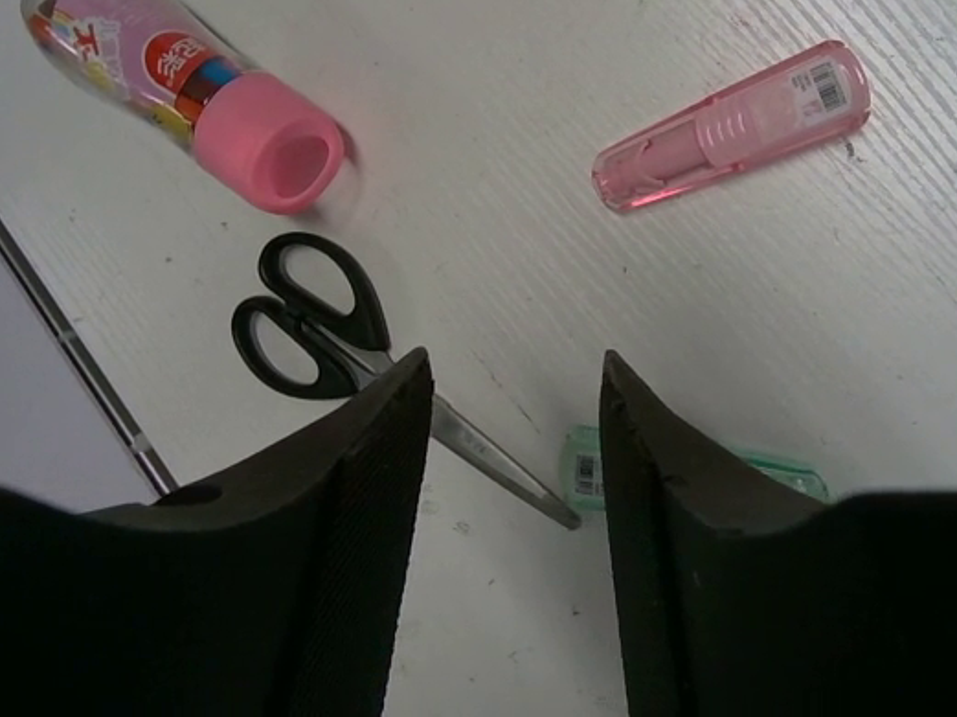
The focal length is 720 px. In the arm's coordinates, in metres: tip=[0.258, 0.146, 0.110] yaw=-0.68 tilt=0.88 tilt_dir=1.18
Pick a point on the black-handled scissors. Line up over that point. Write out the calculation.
Black-handled scissors: pixel (349, 344)
Spot straight below the gripper: (624, 321)
Error right in the picture ~ -0.108 m
Error up in the picture ~ -0.013 m
Picture right, in the arm's axes = (cos(yaw), sin(yaw)) = (cos(-0.68), sin(-0.68)) = (0.778, -0.629)
Picture up, in the arm's axes = (-sin(yaw), cos(yaw)) = (0.629, 0.778)
Move = error right * picture right + error up * picture up = -0.108 * (0.778, -0.629) + (-0.013) * (0.629, 0.778) = (-0.092, 0.058) m
Target = tip + move = (0.258, 0.146) + (-0.092, 0.058) = (0.166, 0.204) m
Distance to move = sqrt((-0.092)**2 + 0.058**2) = 0.109 m
Lined up before moving (within 0.02 m)? 0.109 >= 0.02, so no
